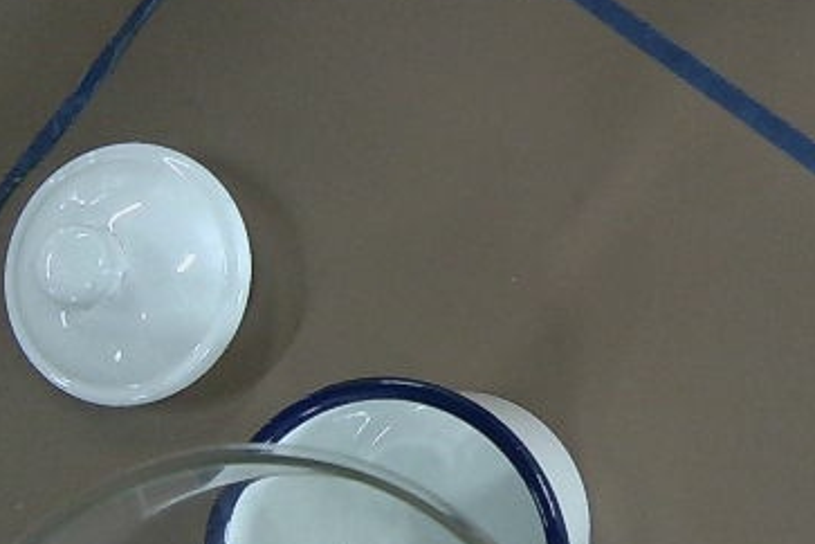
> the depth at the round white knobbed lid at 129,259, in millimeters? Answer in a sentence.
From the lens, the round white knobbed lid at 129,259 is about 409 mm away.
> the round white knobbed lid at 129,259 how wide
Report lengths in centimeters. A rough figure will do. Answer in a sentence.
Side to side, the width of the round white knobbed lid at 129,259 is about 11 cm.
